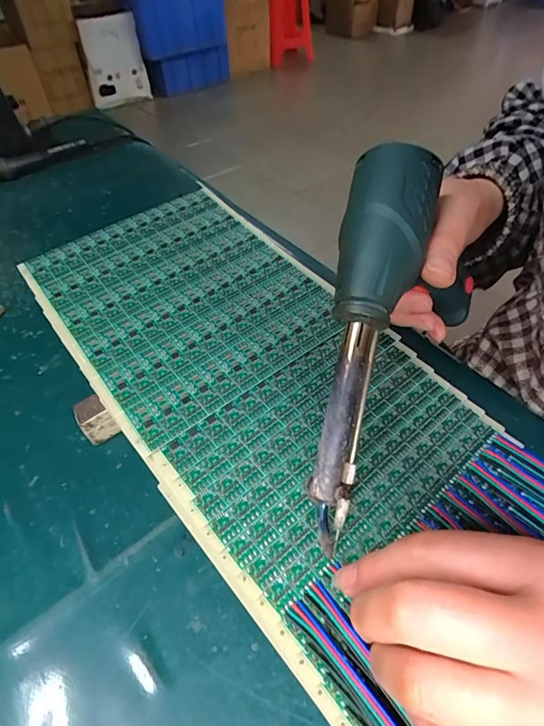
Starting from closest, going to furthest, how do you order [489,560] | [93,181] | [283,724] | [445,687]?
[445,687]
[489,560]
[283,724]
[93,181]

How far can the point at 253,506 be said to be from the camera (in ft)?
0.700

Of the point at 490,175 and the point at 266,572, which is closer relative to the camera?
the point at 266,572

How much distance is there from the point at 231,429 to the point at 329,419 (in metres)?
0.064

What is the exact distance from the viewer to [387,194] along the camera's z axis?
0.651 feet

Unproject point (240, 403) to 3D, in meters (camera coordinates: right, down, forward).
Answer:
(-0.018, 0.023, 0.243)

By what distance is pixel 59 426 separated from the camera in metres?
0.296

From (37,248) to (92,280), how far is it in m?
0.189

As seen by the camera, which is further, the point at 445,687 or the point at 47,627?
the point at 47,627

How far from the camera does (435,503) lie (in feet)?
0.722

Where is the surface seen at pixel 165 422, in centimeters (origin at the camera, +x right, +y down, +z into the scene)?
(-5.8, 3.3, 23.4)

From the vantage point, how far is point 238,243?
1.096 feet

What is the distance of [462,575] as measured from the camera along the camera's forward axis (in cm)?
14.9

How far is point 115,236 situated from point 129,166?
0.894 ft

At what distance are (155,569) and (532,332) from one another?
0.978 feet

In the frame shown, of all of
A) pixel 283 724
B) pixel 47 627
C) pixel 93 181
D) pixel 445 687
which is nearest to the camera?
pixel 445 687

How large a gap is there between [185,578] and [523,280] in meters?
0.338

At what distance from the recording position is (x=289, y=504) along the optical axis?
215mm

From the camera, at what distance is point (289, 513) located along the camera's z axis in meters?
0.213

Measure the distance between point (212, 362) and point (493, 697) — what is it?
0.195 m

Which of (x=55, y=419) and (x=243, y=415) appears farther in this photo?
(x=55, y=419)

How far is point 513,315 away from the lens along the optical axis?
1.090ft

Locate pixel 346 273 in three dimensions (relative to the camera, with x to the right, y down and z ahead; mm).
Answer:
(35, -42, 202)
